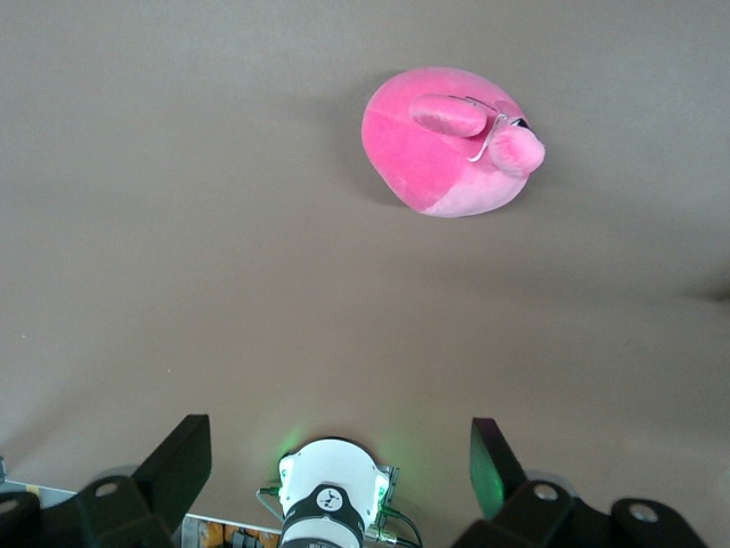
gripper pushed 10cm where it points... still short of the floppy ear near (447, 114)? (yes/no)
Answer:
Yes
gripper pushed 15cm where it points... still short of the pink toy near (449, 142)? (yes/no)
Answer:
Yes
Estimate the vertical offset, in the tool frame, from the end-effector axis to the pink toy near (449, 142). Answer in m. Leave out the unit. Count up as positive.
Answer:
0.161
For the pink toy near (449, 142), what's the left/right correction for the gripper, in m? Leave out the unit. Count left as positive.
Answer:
-0.081
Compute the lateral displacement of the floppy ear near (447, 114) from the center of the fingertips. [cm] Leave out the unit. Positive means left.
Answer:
-7.3
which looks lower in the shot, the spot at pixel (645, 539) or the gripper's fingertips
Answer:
The spot at pixel (645, 539)
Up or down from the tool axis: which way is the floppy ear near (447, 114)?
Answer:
up
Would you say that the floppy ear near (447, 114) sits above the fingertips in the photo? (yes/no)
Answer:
Yes
